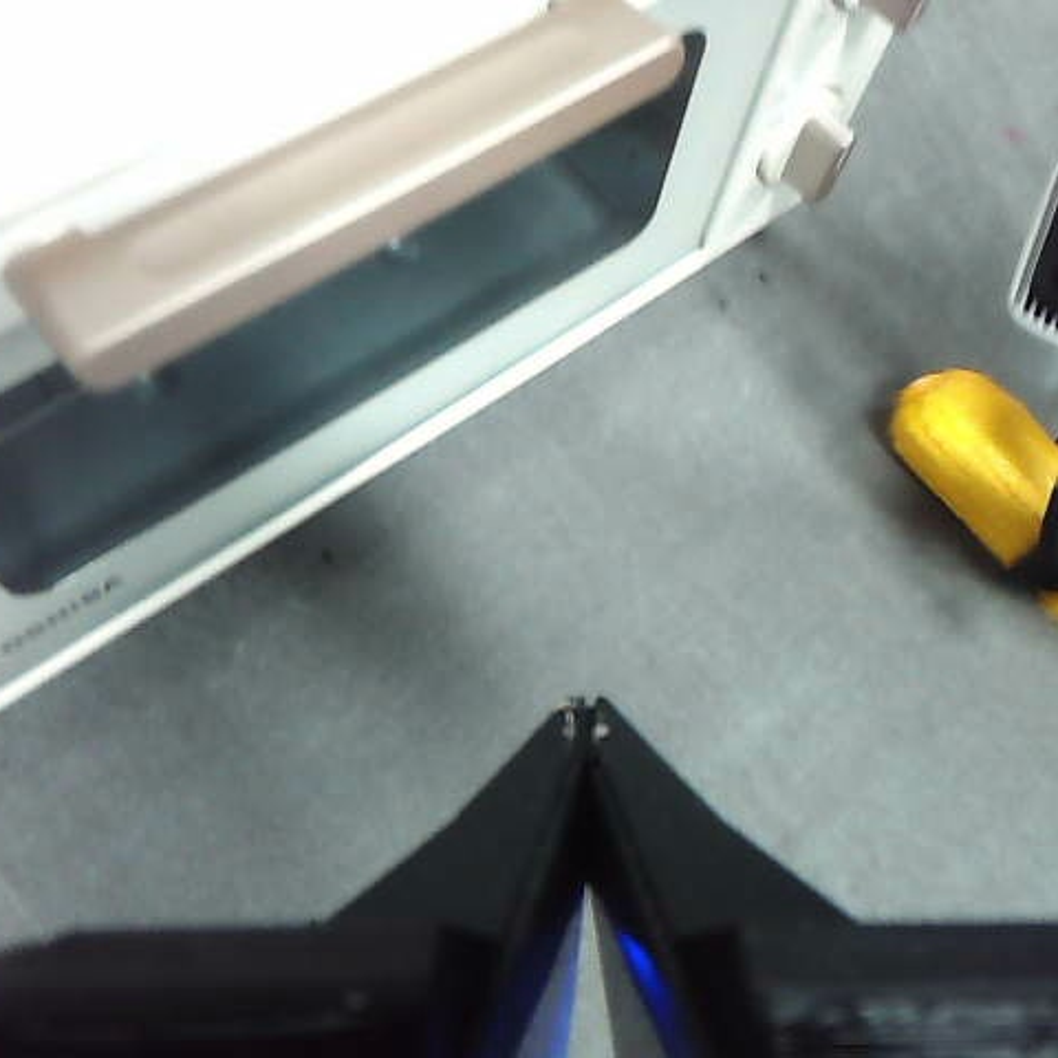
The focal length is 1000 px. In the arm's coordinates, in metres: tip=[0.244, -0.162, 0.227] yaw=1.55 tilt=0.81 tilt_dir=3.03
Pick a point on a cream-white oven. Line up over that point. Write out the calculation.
Cream-white oven: pixel (144, 362)
Going straight down, the gripper lands at: (525, 920)
Offset right in the picture ≈ -0.075 m
Offset up in the picture ≈ 0.075 m
Picture right, in the arm's axes = (cos(yaw), sin(yaw)) = (cos(1.55), sin(1.55)) = (0.021, 1.000)
Picture up, in the arm's axes = (-sin(yaw), cos(yaw)) = (-1.000, 0.021)
Move = offset right × picture right + offset up × picture up = -0.075 × (0.021, 1.000) + 0.075 × (-1.000, 0.021) = (-0.077, -0.073) m
Goal = tip + move = (0.244, -0.162) + (-0.077, -0.073) = (0.167, -0.235) m
Length of the move = √((-0.077)² + (-0.073)²) = 0.106 m
Lined up before moving (within 0.02 m)? 0.106 ≥ 0.02, so no
